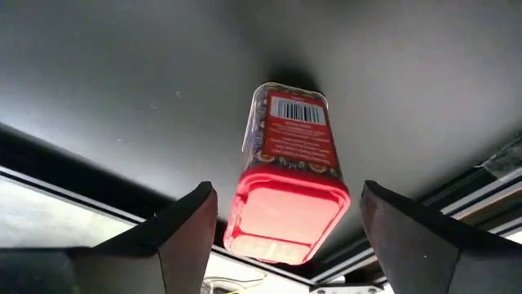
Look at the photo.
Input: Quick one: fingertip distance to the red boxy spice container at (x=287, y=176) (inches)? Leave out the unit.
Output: 0.3
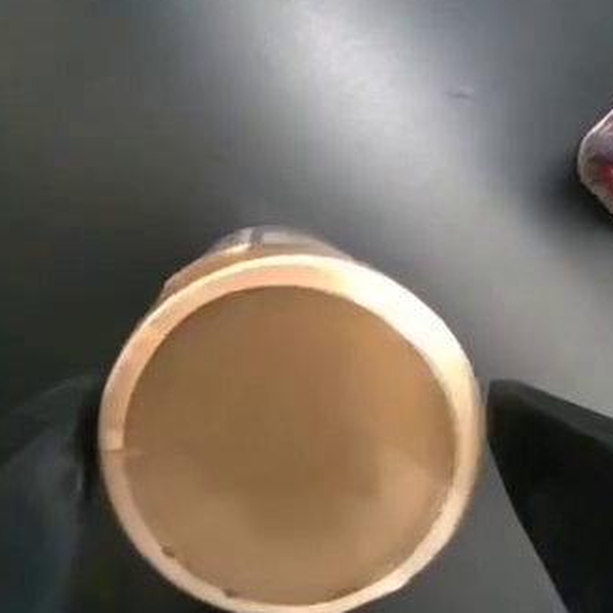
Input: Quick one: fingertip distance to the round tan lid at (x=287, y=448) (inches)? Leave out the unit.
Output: 0.9
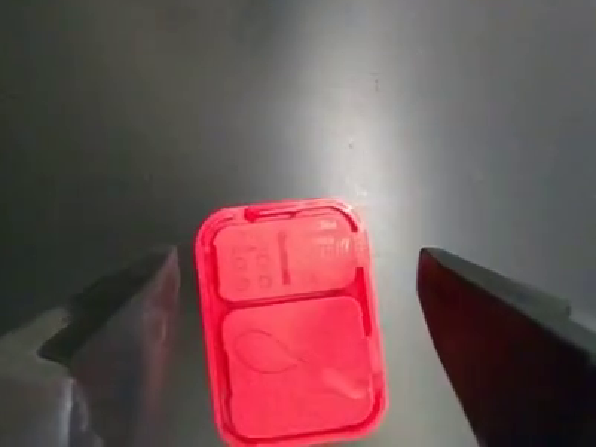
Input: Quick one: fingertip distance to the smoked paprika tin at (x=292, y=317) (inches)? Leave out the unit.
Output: 0.9
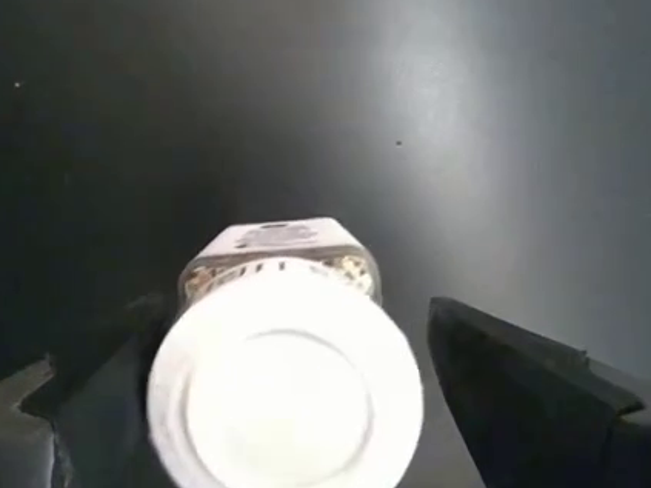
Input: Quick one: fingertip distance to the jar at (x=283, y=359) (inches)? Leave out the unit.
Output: 1.4
